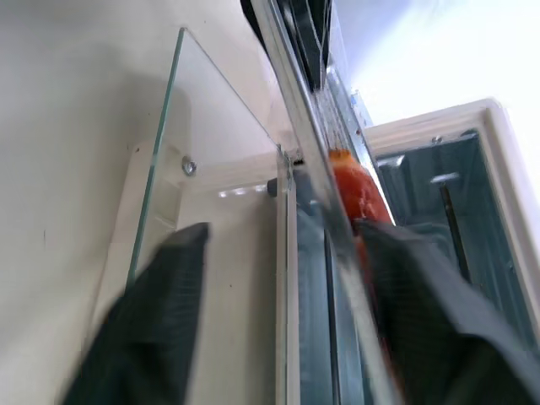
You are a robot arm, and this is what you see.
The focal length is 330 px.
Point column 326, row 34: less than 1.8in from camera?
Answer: No.
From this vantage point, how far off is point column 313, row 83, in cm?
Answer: About 11.2cm.
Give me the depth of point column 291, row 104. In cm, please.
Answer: About 9.1cm.
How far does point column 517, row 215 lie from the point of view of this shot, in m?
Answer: About 0.196m.
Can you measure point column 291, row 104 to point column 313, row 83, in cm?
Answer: About 2.6cm.
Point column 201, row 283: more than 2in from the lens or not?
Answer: Yes.
